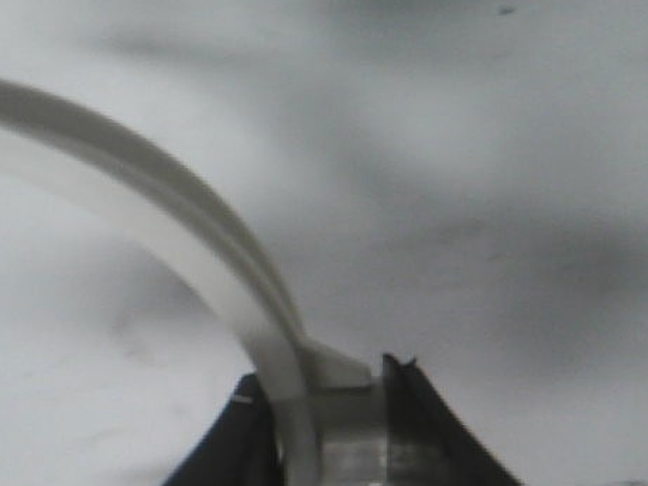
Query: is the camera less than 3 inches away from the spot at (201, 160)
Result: no
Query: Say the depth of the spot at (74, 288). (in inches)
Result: 6.9 inches
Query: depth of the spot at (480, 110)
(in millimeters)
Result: 167 millimeters
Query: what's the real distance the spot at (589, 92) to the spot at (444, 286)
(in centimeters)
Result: 5.9 centimeters
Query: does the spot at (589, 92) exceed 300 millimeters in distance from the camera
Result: no
